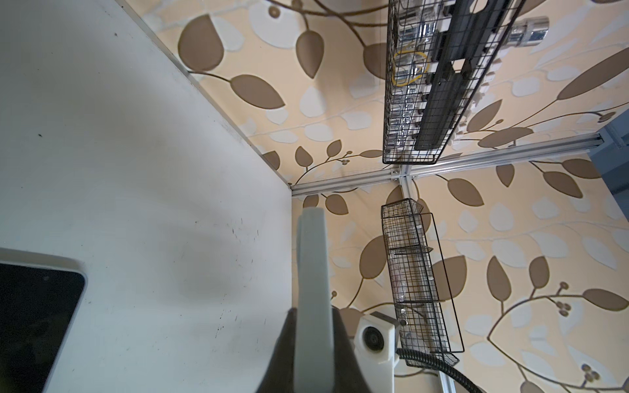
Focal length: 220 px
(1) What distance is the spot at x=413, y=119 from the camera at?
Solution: 0.305 m.
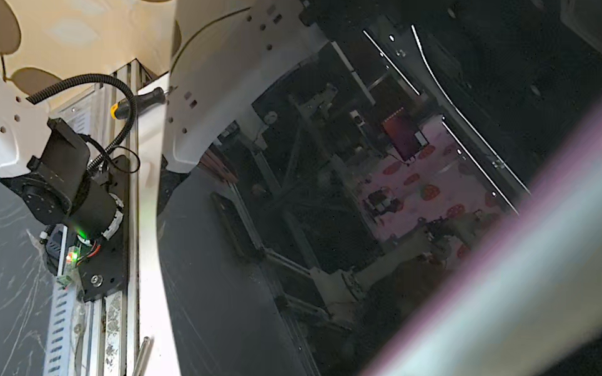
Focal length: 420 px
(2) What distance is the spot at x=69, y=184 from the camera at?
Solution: 0.410 m.
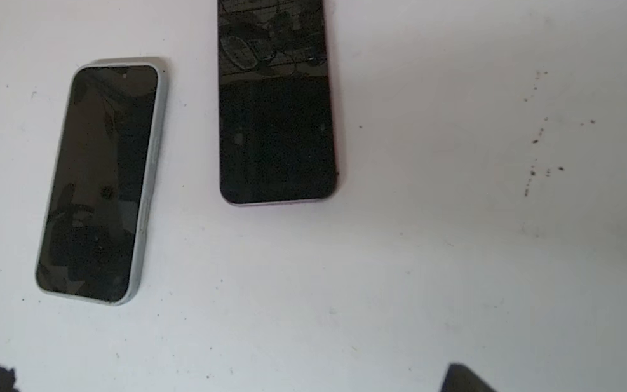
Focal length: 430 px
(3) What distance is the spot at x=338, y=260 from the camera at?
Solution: 0.249 m.
